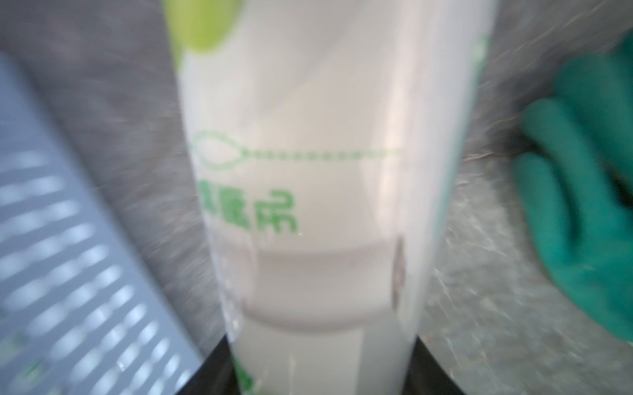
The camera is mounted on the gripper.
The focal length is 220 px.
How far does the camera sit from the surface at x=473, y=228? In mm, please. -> 132 mm.
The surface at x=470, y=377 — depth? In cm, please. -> 16.7 cm.
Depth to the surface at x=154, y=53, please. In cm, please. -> 11.7 cm.
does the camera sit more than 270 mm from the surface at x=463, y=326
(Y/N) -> N.
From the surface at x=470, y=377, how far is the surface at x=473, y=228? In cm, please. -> 11.3 cm.
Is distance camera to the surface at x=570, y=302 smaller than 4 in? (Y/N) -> N.
